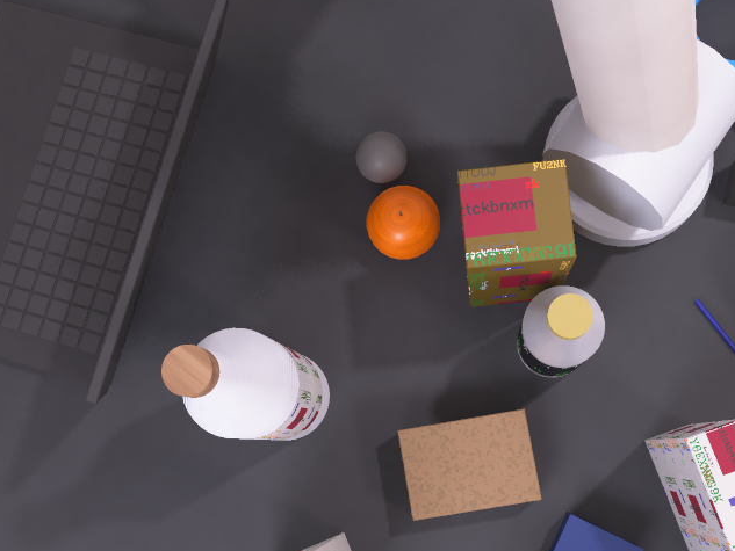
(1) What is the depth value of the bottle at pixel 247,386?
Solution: 0.65 meters
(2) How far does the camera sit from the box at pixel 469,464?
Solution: 0.81 meters
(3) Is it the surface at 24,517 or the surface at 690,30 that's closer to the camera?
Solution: the surface at 690,30
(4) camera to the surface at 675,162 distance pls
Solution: 0.72 meters
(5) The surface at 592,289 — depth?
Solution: 0.86 meters
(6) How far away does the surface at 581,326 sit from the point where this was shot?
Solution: 0.68 meters
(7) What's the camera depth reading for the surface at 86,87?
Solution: 0.93 meters
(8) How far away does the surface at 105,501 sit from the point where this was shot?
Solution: 0.88 meters
